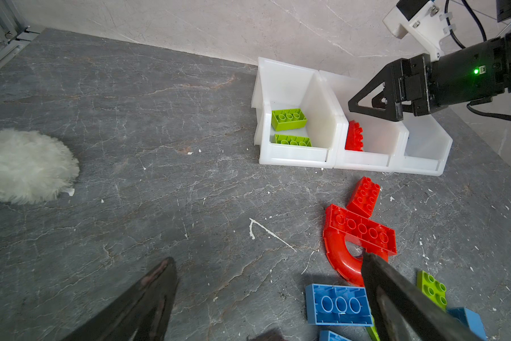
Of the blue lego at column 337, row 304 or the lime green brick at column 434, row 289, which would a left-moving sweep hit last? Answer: The blue lego
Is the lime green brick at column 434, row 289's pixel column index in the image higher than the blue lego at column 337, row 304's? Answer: Yes
